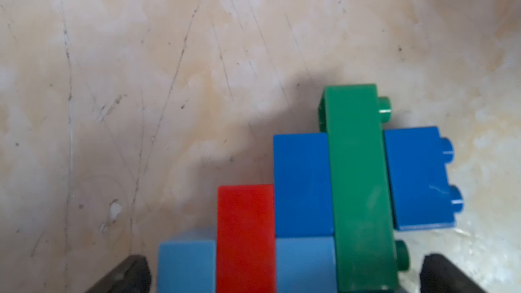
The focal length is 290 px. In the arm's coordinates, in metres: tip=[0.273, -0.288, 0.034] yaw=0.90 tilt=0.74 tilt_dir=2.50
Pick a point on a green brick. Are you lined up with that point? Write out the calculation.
Green brick: at (353, 113)
Spot straight below the gripper: (282, 270)
Error right in the picture ~ 0.025 m
Error up in the picture ~ 0.048 m
Picture right, in the arm's axes = (cos(yaw), sin(yaw)) = (cos(0.90), sin(0.90)) = (0.622, 0.783)
Picture up, in the arm's axes = (-sin(yaw), cos(yaw)) = (-0.783, 0.622)
Move = error right * picture right + error up * picture up = 0.025 * (0.622, 0.783) + 0.048 * (-0.783, 0.622) = (-0.022, 0.049) m
Goal = tip + move = (0.273, -0.288) + (-0.022, 0.049) = (0.251, -0.239) m
Length of the move = sqrt((-0.022)**2 + 0.049**2) = 0.054 m
Lined up (within 0.02 m)? 0.054 >= 0.02, so no
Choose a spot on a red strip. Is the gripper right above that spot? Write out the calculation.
Red strip: at (245, 246)
Spot straight below the gripper: (282, 270)
Error right in the picture ~ -0.012 m
Error up in the picture ~ 0.007 m
Picture right, in the arm's axes = (cos(yaw), sin(yaw)) = (cos(0.90), sin(0.90)) = (0.622, 0.783)
Picture up, in the arm's axes = (-sin(yaw), cos(yaw)) = (-0.783, 0.622)
Move = error right * picture right + error up * picture up = -0.012 * (0.622, 0.783) + 0.007 * (-0.783, 0.622) = (-0.013, -0.005) m
Goal = tip + move = (0.273, -0.288) + (-0.013, -0.005) = (0.260, -0.293) m
Length of the move = sqrt((-0.013)**2 + (-0.005)**2) = 0.014 m
Lined up (within 0.02 m)? 0.014 < 0.02, so yes
